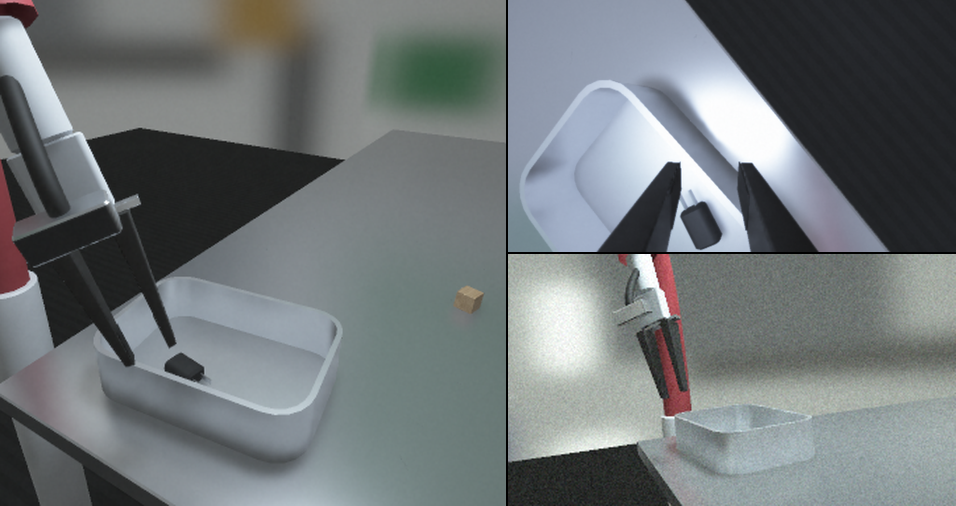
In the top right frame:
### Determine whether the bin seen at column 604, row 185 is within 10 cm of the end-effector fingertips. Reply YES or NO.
NO

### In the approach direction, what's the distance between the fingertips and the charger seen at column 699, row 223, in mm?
82 mm

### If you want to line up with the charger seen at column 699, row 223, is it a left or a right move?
left

